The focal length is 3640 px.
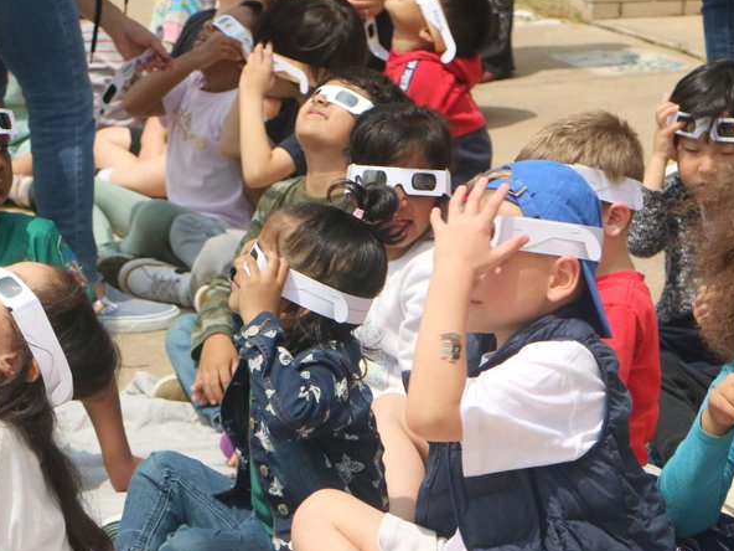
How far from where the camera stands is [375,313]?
877cm

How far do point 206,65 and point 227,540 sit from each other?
16.4 ft

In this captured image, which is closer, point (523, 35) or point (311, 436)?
point (311, 436)

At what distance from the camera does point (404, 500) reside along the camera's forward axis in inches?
299

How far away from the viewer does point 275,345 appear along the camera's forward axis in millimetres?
7118

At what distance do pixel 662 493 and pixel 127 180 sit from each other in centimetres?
642

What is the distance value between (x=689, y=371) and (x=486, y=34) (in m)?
3.60

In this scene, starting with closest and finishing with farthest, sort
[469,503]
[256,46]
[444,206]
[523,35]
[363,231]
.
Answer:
[469,503], [363,231], [444,206], [256,46], [523,35]

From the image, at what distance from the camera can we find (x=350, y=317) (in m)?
7.42

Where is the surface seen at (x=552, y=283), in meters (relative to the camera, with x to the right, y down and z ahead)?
(0.33, 0.01, 6.55)

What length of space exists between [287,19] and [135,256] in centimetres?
140

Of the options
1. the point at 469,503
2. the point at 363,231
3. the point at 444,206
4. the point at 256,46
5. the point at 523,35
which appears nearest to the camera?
the point at 469,503

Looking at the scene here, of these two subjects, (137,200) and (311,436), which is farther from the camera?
(137,200)

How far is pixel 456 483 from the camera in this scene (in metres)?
6.42

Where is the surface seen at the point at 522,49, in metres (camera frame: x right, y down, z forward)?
(0.76, -1.10, 17.73)

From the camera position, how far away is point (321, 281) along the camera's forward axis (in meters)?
7.37

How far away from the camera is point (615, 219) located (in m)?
8.41

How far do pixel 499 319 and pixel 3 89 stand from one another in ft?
15.3

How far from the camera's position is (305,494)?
24.0ft

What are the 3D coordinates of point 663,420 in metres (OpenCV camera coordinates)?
(0.71, 0.34, 8.66)

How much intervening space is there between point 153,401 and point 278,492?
8.79 ft

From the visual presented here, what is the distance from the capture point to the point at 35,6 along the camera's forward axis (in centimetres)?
980

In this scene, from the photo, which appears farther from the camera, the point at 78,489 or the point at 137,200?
the point at 137,200
